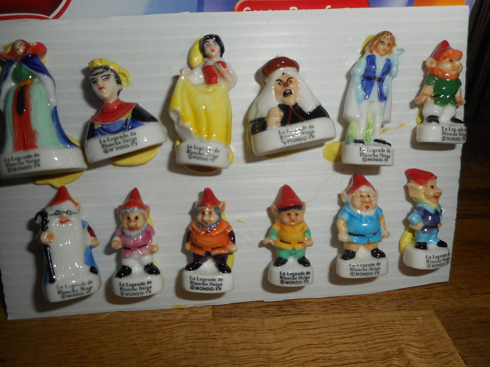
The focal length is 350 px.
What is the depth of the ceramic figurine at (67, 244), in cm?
10.5
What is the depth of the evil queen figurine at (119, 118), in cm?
11.2
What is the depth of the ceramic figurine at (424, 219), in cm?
12.6
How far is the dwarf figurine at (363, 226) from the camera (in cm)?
10.9
